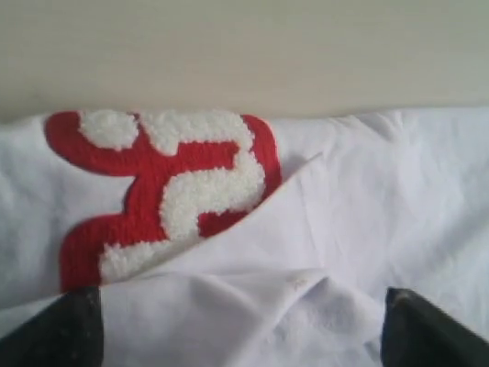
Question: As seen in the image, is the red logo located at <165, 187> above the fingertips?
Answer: Yes.

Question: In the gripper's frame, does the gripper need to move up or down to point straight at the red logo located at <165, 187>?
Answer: Go up.

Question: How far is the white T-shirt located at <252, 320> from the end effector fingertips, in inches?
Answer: About 1.7 in.

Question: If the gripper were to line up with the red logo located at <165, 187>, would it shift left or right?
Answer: Left, judging by the image.

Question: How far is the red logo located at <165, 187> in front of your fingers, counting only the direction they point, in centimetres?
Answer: Close to 4.9 cm.

